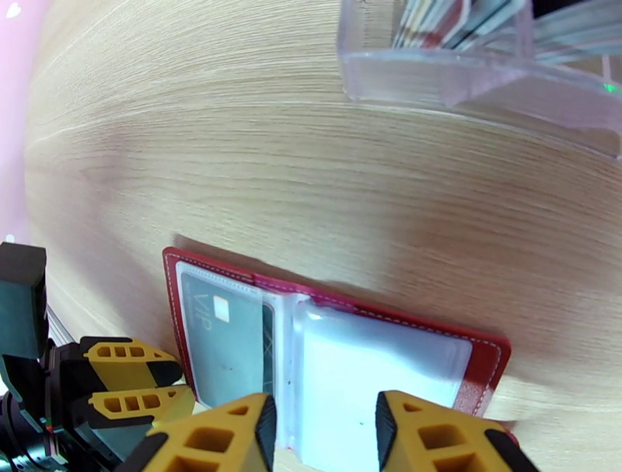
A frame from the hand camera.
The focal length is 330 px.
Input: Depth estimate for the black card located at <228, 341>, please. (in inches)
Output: roughly 5.5 inches
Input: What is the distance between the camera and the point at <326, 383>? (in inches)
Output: roughly 4.8 inches
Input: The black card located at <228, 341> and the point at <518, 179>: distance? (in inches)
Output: roughly 5.2 inches
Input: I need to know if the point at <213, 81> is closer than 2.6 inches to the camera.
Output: nope
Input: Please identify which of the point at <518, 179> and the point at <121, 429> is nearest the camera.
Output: the point at <518, 179>
